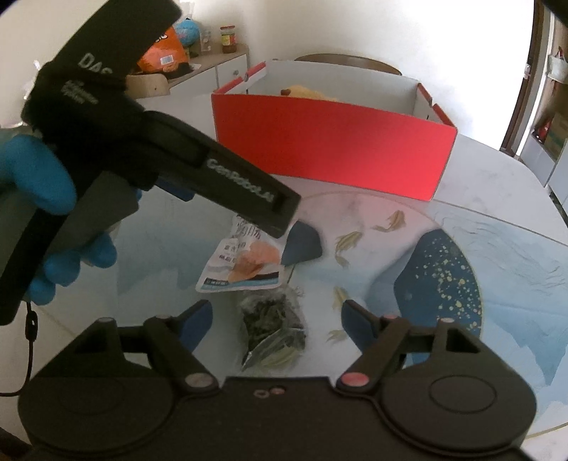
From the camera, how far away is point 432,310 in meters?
0.204

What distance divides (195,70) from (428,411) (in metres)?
0.951

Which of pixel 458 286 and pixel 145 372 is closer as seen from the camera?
pixel 145 372

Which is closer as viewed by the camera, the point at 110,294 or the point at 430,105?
the point at 110,294

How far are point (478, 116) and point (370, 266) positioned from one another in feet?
3.958

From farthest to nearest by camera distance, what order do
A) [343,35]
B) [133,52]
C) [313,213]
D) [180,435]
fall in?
[343,35]
[313,213]
[133,52]
[180,435]

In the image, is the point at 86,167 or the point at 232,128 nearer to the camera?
the point at 86,167

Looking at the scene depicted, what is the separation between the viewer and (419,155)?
0.253 metres

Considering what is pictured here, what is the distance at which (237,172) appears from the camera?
0.115m

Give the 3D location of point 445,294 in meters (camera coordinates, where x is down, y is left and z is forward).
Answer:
(0.049, -0.161, 0.214)

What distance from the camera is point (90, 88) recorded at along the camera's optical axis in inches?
2.74

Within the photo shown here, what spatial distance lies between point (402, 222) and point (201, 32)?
49.96 inches

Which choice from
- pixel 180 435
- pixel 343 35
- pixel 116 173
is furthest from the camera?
pixel 343 35

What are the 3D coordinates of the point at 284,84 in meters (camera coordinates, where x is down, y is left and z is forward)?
(-0.285, -0.013, 0.415)

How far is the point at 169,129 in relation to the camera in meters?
0.100

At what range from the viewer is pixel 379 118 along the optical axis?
0.235m

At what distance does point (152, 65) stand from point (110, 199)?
76.7 centimetres

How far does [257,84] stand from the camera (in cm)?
38.0

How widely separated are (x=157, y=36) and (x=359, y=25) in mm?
1133

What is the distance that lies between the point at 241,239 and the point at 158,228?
0.349 feet

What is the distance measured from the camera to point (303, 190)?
0.312 meters

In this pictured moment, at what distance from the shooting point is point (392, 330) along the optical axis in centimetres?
8.0

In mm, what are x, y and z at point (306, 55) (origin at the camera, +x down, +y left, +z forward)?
(-749, -116, 861)
